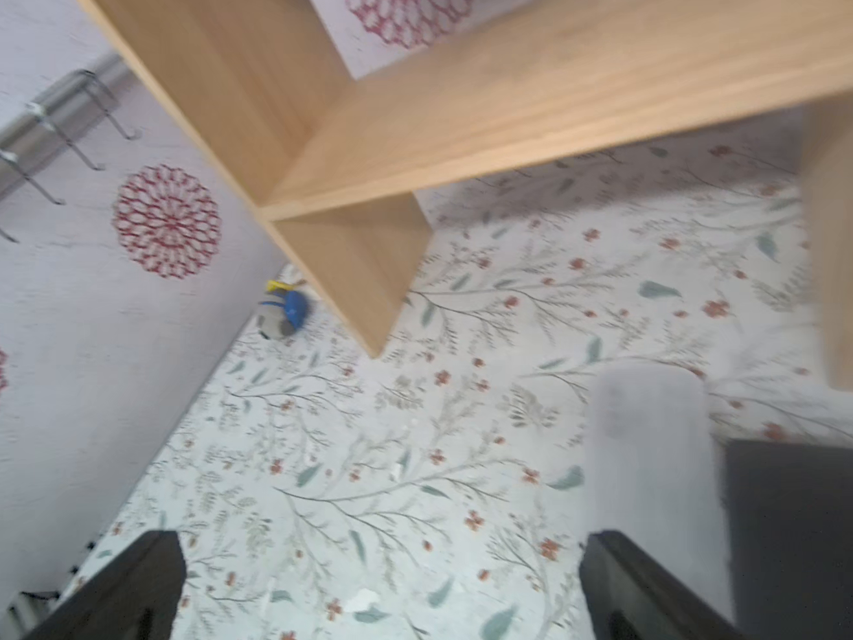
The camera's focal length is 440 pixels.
Left/right direction to push the black case @ x=816, y=570 to the frosted white case @ x=653, y=469: left.
The answer for where the frosted white case @ x=653, y=469 is vertically in the image relative to the black case @ x=816, y=570 is up.
